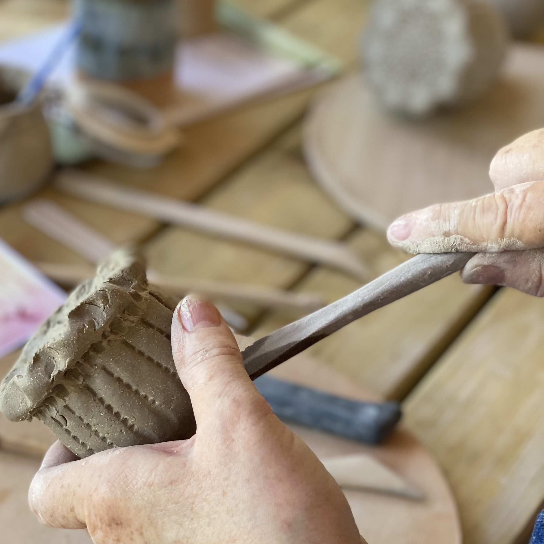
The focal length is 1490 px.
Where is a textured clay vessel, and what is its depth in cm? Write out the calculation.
Position in the image: (104, 365)
Opposite edges: (67, 447), (144, 264)
Apparent size = √((144 - 67)² + (447 - 264)²) = 199 px
Real size ≈ 7.5 cm
Depth = focal length × real size / apparent size = 1490 × 7.5 / 199 = 56.2 cm
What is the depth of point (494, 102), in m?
0.954
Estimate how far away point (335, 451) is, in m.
0.678
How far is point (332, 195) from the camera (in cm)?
87.4
